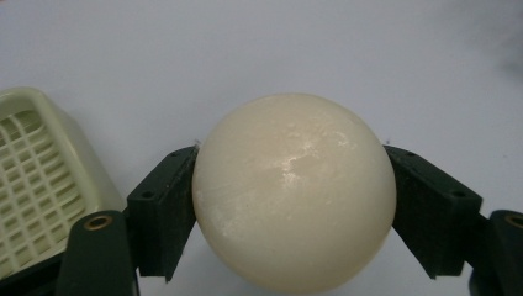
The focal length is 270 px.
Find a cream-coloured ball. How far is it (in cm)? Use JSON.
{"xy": [295, 185], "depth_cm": 7.2}
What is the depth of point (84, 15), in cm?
25.5
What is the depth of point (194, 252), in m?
0.15
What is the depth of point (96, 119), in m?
0.20
